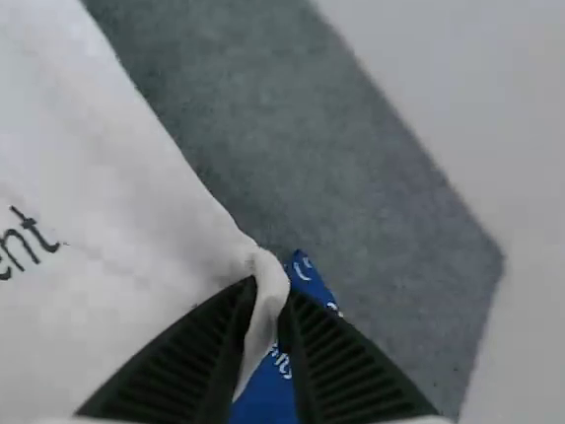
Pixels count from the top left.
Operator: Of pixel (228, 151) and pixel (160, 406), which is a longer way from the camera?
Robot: Probably pixel (228, 151).
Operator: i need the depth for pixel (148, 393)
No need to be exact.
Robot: 8 centimeters.
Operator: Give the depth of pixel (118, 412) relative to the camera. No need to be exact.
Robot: Roughly 8 centimeters from the viewpoint.
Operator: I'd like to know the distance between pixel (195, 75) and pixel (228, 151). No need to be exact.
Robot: Around 7 centimeters.
